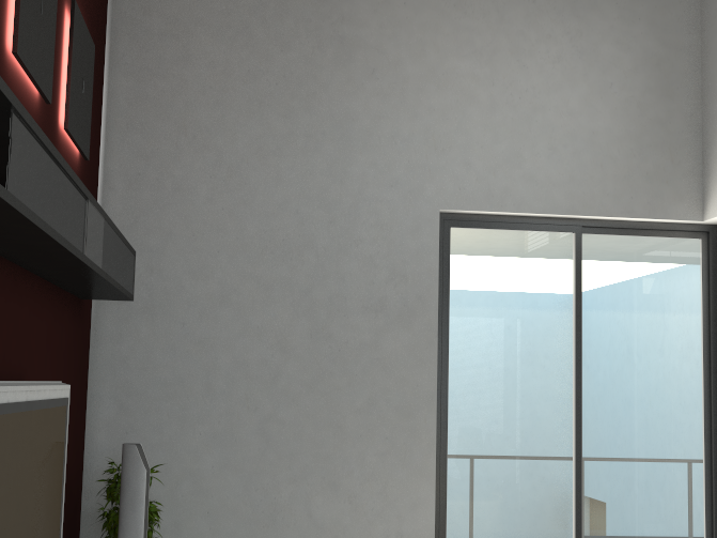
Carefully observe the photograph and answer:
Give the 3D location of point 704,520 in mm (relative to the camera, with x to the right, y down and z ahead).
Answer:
(2359, 1713, 6493)

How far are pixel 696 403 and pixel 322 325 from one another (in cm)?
266

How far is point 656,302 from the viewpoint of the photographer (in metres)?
6.63

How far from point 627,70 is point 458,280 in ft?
6.24

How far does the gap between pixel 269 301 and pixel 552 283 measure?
195 cm

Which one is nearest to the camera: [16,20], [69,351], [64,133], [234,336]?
[16,20]

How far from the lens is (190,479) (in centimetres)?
597

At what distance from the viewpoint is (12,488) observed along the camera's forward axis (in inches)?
125

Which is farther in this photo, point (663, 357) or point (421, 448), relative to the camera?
point (663, 357)

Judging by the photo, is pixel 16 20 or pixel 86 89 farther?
pixel 86 89

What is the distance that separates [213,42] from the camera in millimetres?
6320

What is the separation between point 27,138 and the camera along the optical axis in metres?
2.79

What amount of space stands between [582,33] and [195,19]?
2.67 meters

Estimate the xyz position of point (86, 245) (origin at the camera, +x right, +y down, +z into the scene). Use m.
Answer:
(-1.12, -0.10, 3.87)

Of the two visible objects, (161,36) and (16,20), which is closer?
(16,20)

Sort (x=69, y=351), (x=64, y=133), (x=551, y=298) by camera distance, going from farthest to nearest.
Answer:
1. (x=551, y=298)
2. (x=69, y=351)
3. (x=64, y=133)

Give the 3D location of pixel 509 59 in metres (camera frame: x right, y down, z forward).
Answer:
(1.03, -1.44, 6.57)

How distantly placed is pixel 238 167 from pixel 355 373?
1.56m

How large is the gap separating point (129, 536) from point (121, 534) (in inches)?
2.1

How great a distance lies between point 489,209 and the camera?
643 cm

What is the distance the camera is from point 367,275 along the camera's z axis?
6266 millimetres

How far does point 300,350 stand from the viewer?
20.2 feet

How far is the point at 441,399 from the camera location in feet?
20.8
